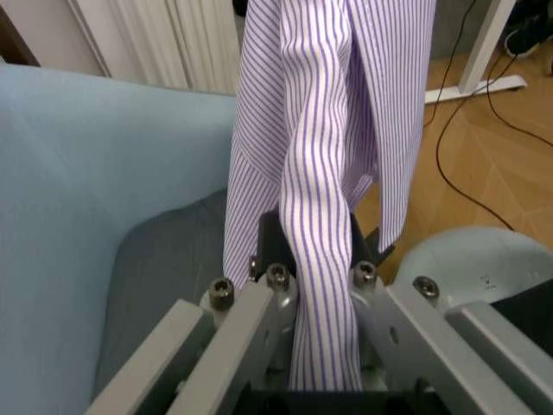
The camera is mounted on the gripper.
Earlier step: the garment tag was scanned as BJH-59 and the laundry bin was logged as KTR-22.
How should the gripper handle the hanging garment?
Grip the fabric gently and move it slowly so it doesn't snag on the gripper's bolts.
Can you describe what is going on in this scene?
A striped piece of fabric, which looks like a shirt, hangs in front of a gripper with grey metal fingers. A light blue padded seat is on the left, and a wooden floor with dark cables is on the right. Pale curtain-like folds are visible at the top left.
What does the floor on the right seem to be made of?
Wood or a wood-look material.
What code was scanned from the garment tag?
BJH-59
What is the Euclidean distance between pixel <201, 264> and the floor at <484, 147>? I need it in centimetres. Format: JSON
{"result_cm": 129.6}
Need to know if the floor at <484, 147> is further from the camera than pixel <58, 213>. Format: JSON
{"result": true}
